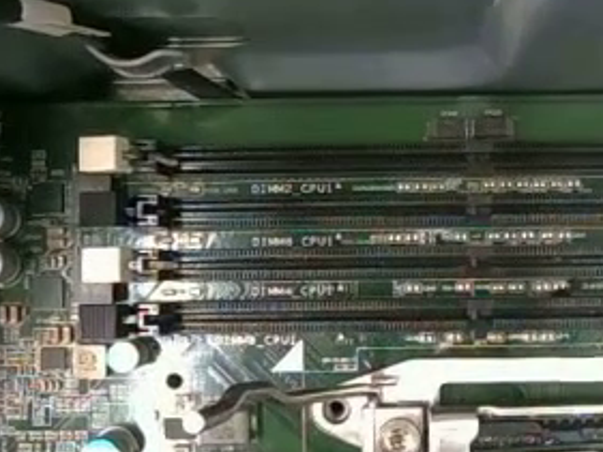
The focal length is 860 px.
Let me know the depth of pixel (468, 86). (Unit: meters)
About 0.168 m from the camera.
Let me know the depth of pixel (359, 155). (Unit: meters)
About 0.170 m from the camera.
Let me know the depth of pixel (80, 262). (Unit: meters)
About 0.158 m from the camera.
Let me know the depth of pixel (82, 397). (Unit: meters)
About 0.174 m from the camera.
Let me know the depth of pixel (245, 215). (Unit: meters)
About 0.171 m from the camera.
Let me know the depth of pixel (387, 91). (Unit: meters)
About 0.172 m from the camera.
